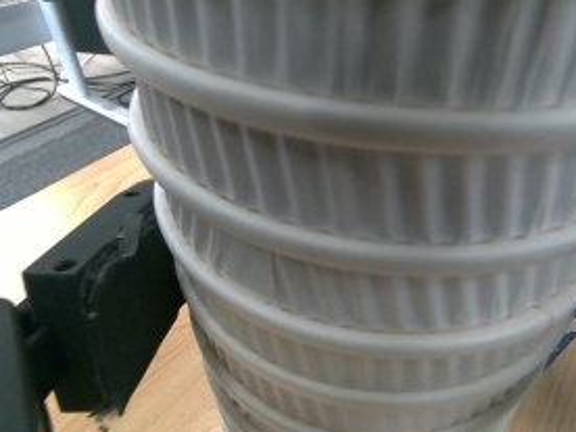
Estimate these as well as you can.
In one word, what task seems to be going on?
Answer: Stacking
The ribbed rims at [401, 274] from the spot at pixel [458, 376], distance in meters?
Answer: approximately 0.022 m
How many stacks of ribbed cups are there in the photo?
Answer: There is one stack of ribbed cups.
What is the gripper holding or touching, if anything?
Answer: The black gripper appears to be touching the side of some pale grey ribbed paper cups.
